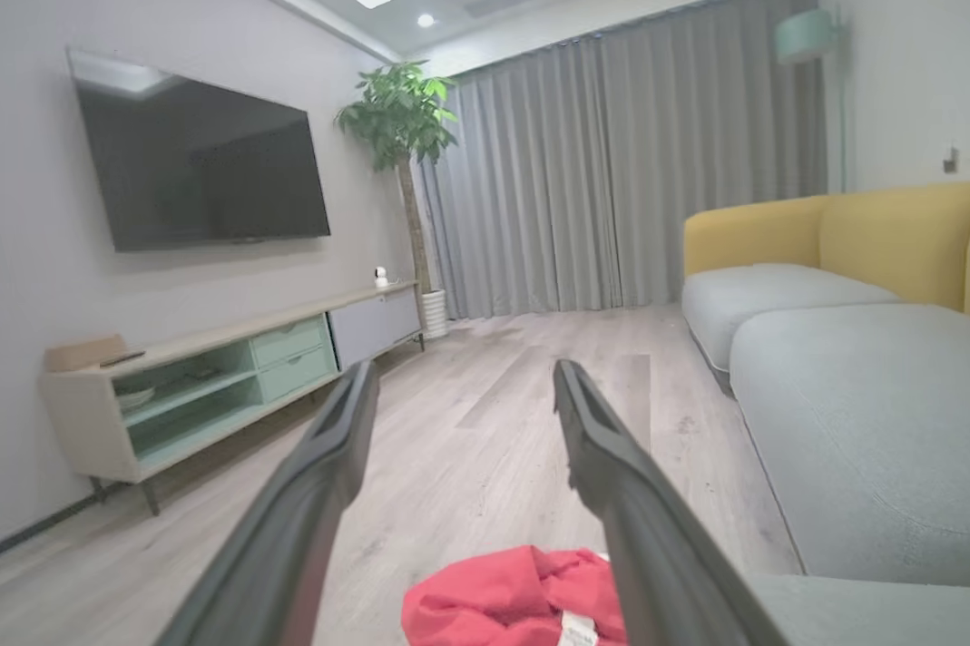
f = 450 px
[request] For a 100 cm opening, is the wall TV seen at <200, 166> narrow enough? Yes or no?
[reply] Yes.
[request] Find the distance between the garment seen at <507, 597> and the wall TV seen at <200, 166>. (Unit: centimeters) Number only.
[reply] 215
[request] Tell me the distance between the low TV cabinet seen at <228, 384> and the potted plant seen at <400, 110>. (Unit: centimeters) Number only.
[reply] 216
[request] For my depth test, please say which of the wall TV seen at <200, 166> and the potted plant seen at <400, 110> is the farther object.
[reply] potted plant
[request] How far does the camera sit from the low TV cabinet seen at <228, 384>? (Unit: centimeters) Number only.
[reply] 171
